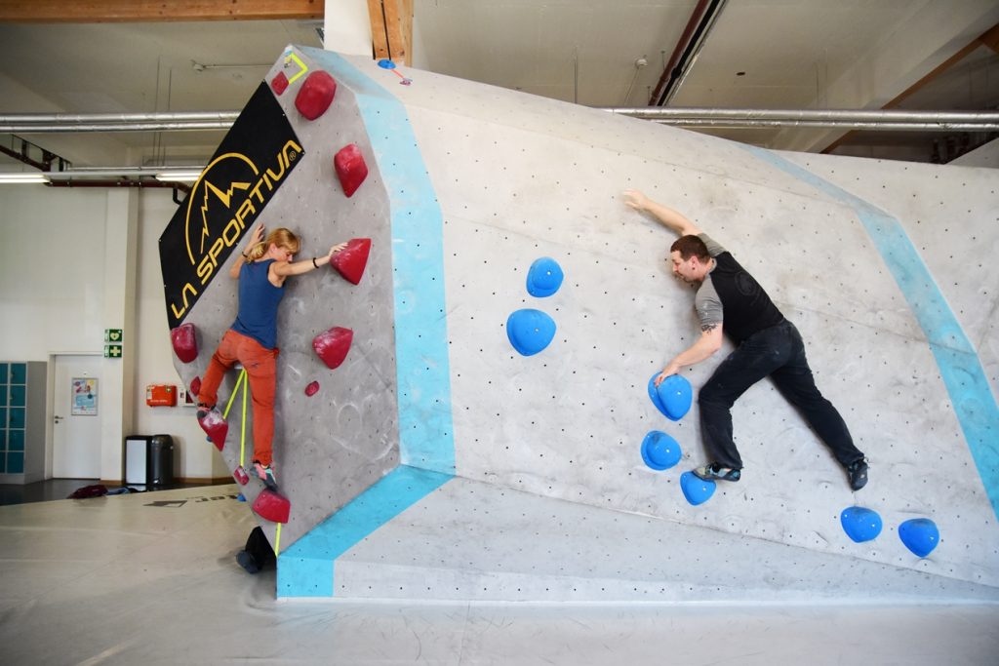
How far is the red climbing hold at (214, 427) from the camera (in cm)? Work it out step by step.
Edge pixels: (199, 411), (222, 450)
Actual size ≈ 26.3 cm
Size in pixels = √((222 - 199)² + (450 - 411)²) = 45 px
Focal length ≈ 610 px
Distance = focal length · actual size / size in pixels = 610 · 26.3 / 45 = 356.5 cm
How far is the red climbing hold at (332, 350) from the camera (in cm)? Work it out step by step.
Edge pixels: (333, 327), (333, 369)
Actual size ≈ 21.7 cm
Size in pixels = 369 - 327 = 42 px
Distance = focal length · actual size / size in pixels = 610 · 21.7 / 42 = 315.2 cm
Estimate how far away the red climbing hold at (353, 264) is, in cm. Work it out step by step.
Edge pixels: (367, 238), (350, 283)
Actual size ≈ 24.2 cm
Size in pixels = √((367 - 350)² + (283 - 238)²) = 48 px
Distance = focal length · actual size / size in pixels = 610 · 24.2 / 48 = 307.5 cm
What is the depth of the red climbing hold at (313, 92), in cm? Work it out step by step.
Edge pixels: (328, 73), (303, 118)
Actual size ≈ 27.2 cm
Size in pixels = √((328 - 303)² + (118 - 73)²) = 51 px
Distance = focal length · actual size / size in pixels = 610 · 27.2 / 51 = 325.3 cm
